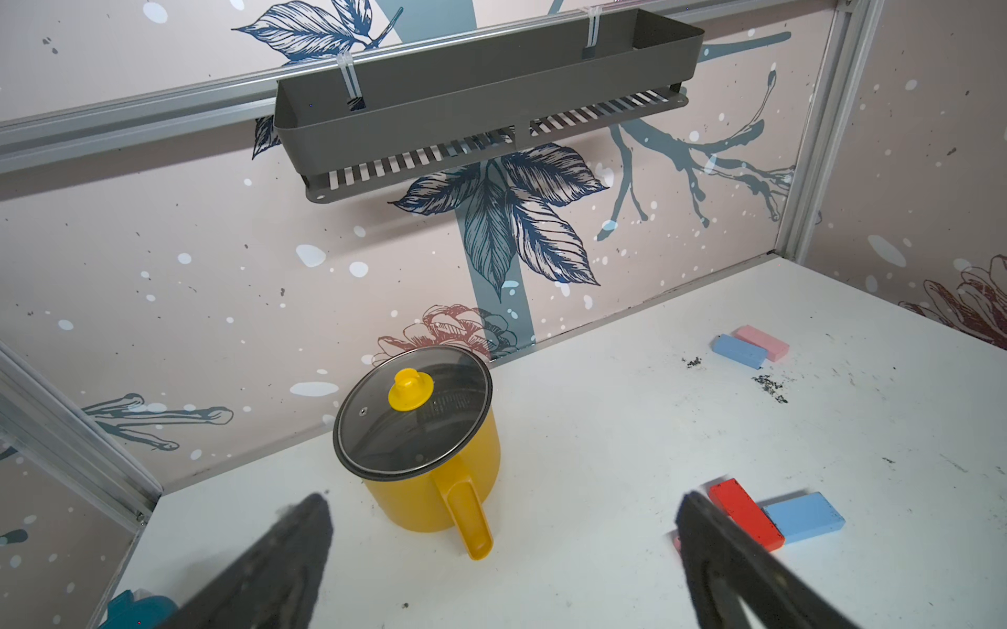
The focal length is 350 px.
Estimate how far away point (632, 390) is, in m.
0.503
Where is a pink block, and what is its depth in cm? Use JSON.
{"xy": [750, 335], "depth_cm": 52.9}
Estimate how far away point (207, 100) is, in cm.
33.4
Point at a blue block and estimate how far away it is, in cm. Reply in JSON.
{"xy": [805, 516], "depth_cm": 33.3}
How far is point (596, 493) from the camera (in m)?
0.398
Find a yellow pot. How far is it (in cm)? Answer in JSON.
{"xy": [414, 435], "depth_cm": 34.4}
